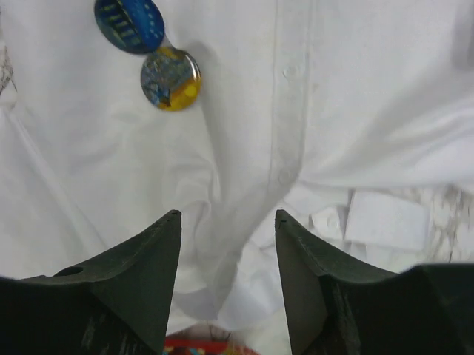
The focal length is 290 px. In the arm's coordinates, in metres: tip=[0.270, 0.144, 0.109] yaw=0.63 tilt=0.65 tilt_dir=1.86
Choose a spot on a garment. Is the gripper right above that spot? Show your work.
Garment: at (331, 97)
Where the gripper would land: (203, 174)
Gap right in the picture ≈ 0.108 m
Gap up in the picture ≈ 0.058 m
Picture right, in the arm's axes = (cos(yaw), sin(yaw)) = (cos(0.63), sin(0.63)) = (0.808, 0.589)
Picture up, in the arm's axes = (-sin(yaw), cos(yaw)) = (-0.589, 0.808)
Move = gap right × picture right + gap up × picture up = 0.108 × (0.808, 0.589) + 0.058 × (-0.589, 0.808) = (0.053, 0.110) m
Goal = tip + move = (0.270, 0.144) + (0.053, 0.110) = (0.323, 0.254) m
Length of the move = √(0.053² + 0.110²) = 0.122 m
Lined up (within 0.02 m)? 0.122 ≥ 0.02, so no
